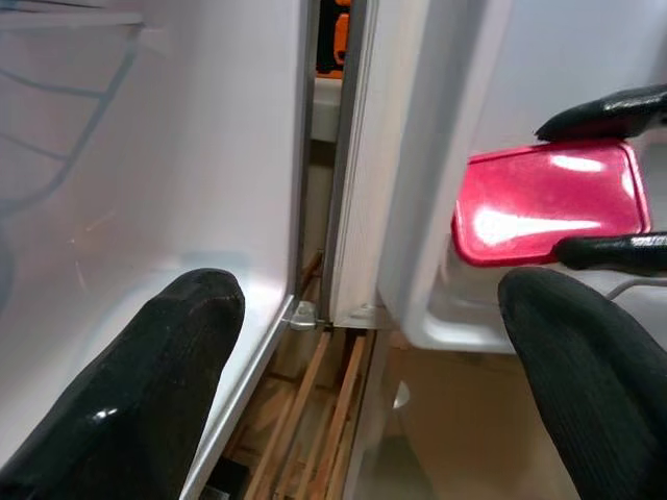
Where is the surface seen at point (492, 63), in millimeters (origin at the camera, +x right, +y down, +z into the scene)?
(79, -95, 213)

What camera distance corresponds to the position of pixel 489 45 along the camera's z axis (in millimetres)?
211

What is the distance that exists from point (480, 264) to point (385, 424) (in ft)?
2.682

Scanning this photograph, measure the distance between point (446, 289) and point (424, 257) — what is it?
33mm

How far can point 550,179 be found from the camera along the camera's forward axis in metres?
0.229

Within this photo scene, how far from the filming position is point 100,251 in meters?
0.333

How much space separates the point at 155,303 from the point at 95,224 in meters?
0.301

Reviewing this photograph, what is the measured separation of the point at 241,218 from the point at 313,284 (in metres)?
0.083

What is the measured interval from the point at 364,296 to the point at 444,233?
9.2 cm

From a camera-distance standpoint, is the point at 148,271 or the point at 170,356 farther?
the point at 148,271

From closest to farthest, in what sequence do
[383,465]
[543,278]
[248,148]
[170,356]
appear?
[170,356], [543,278], [248,148], [383,465]

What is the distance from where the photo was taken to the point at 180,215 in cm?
31.5

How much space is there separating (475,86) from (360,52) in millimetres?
67

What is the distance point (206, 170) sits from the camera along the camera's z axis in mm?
293

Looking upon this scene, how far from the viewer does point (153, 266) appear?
33.3 centimetres

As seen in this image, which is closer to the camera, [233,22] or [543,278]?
[543,278]

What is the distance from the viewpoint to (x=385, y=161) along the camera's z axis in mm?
260

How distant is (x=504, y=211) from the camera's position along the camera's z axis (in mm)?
232

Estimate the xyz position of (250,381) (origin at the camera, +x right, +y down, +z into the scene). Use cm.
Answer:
(-5.3, 8.2, 26.2)

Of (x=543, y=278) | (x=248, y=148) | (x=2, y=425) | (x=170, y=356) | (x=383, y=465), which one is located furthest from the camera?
(x=383, y=465)

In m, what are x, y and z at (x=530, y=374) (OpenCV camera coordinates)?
(0.041, 0.026, 0.088)

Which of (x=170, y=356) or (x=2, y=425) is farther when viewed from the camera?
(x=2, y=425)

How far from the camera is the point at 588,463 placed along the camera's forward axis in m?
0.069
